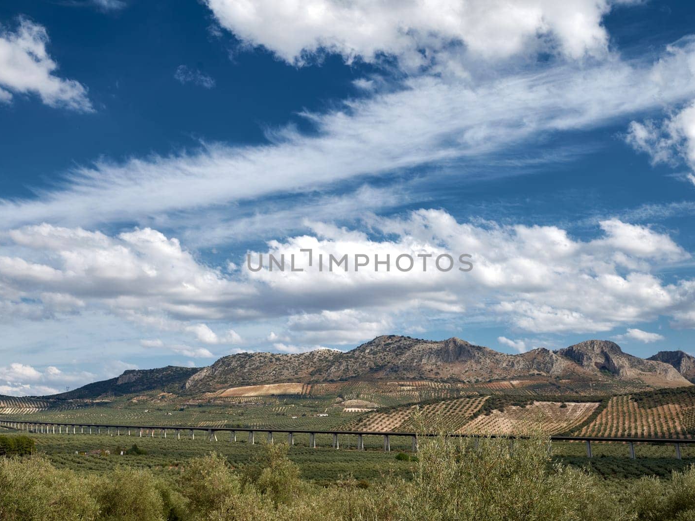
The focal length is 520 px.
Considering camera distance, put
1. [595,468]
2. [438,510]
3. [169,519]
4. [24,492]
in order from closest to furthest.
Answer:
[438,510] < [24,492] < [169,519] < [595,468]

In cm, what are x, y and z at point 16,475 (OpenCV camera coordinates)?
(-1877, 1227, 2988)

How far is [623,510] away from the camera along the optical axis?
1137 inches

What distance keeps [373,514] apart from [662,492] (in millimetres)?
23955

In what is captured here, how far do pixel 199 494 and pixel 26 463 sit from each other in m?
12.2

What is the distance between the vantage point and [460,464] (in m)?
17.8

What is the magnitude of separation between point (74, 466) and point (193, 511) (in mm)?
43999

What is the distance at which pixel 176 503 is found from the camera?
149 feet

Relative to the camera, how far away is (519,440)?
1836 cm

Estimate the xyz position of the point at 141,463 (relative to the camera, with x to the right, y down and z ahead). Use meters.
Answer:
(-31.56, 31.36, 80.51)

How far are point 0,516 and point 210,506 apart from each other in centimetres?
1401

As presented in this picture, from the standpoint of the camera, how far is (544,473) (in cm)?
1775

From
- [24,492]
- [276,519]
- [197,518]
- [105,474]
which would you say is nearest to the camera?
[276,519]

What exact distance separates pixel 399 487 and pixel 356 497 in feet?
38.8

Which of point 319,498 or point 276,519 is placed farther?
point 319,498

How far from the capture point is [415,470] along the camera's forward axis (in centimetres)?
1881

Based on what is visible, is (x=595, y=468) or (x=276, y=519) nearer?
(x=276, y=519)

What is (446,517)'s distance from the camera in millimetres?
15208

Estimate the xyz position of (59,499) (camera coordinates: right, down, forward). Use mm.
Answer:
(-17671, 14732, 32293)

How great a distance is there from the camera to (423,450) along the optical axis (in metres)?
17.5

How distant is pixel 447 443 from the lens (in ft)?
59.2

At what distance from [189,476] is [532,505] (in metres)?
32.4

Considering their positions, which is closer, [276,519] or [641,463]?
[276,519]
